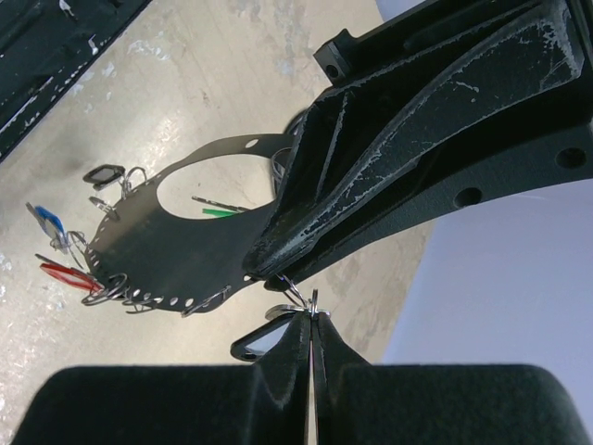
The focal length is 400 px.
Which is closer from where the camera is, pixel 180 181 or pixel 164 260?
pixel 164 260

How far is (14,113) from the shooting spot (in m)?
0.296

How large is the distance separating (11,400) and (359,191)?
339 mm

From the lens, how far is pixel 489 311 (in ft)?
2.560

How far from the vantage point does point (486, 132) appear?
0.421 ft

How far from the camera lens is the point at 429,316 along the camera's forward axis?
835 mm

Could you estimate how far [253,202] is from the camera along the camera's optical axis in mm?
482

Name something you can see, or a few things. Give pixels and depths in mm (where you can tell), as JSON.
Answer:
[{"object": "black tag", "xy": [105, 173], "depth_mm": 347}, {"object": "keyring", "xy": [166, 244]}]

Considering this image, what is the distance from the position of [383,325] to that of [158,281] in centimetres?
65.7

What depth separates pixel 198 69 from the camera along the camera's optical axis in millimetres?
404

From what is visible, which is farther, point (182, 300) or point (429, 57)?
point (182, 300)

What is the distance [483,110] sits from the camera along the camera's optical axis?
117 millimetres

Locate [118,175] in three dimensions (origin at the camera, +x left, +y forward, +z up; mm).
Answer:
(153, 353, 40)

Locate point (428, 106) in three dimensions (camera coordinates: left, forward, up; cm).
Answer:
(-4.0, 12.0, 3.5)

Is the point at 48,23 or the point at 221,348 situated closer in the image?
the point at 48,23

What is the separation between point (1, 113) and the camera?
0.291m

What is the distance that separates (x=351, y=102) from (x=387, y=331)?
0.715 metres

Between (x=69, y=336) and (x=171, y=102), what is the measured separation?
22.7 cm
